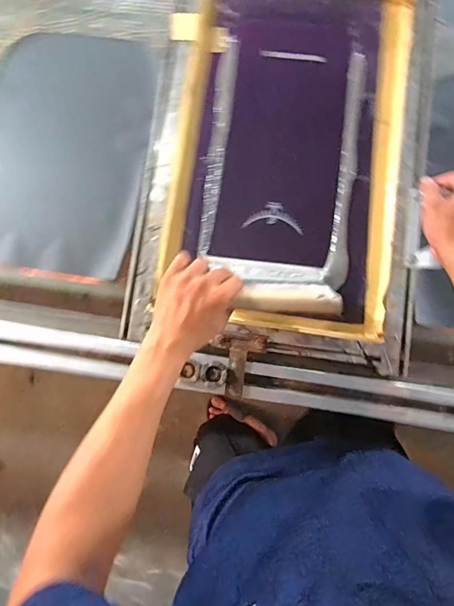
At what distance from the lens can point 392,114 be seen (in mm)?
584

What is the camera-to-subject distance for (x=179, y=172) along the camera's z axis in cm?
59.9

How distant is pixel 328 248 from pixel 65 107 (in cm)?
54.1

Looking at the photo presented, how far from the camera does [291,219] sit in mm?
606

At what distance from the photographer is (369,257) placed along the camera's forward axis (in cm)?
60.3

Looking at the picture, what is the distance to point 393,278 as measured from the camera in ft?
1.896

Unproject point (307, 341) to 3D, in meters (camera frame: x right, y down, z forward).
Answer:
(0.119, 0.053, 0.583)

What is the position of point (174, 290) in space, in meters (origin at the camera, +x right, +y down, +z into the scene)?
(-0.059, -0.016, 0.440)

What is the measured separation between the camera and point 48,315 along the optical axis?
62.8 cm

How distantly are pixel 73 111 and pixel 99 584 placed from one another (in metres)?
0.695

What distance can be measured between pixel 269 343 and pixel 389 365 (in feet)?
0.579

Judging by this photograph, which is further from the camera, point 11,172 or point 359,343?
point 11,172

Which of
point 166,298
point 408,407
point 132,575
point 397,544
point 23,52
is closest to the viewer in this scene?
point 397,544

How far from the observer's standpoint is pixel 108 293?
24.62 inches

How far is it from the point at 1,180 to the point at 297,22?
57.0 cm

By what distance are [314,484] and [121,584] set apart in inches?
43.61

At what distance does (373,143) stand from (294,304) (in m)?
0.327

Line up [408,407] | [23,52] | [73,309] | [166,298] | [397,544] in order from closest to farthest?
[397,544], [166,298], [408,407], [73,309], [23,52]

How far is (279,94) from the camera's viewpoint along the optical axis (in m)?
0.616

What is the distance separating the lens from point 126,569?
1297 mm

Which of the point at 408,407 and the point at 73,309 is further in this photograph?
the point at 73,309

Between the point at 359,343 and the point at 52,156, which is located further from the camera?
the point at 52,156

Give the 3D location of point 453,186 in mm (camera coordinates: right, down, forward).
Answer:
(315, -163, 520)
